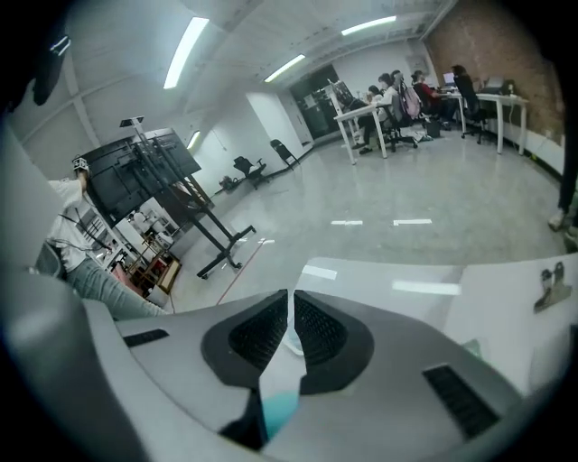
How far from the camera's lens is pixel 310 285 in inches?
12.80

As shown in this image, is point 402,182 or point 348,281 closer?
point 348,281

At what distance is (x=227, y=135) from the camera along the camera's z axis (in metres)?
3.498

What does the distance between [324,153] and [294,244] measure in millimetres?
3196

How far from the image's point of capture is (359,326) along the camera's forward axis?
52 mm

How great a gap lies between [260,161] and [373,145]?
2827mm

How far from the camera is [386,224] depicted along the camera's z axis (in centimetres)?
85.6

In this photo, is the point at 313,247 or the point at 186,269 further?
the point at 186,269

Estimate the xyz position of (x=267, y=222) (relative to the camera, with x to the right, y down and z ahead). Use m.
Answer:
(-0.307, -0.050, 1.736)

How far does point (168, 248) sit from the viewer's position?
7.805 ft

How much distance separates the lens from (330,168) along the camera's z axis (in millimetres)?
2262

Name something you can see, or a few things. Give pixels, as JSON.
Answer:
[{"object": "red-brown brick wall", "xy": [479, 41]}, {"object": "wheeled stand", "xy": [153, 162]}]

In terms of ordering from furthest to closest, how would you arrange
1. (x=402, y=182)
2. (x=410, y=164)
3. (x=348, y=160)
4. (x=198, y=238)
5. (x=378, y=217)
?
(x=198, y=238) > (x=348, y=160) > (x=410, y=164) > (x=402, y=182) > (x=378, y=217)

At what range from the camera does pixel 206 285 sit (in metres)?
1.285

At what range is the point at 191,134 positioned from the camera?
3591 mm

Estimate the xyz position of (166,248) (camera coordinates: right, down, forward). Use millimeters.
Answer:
(-2732, 489, 2351)

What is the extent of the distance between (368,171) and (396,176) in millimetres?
413

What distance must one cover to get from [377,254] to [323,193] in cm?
107.5
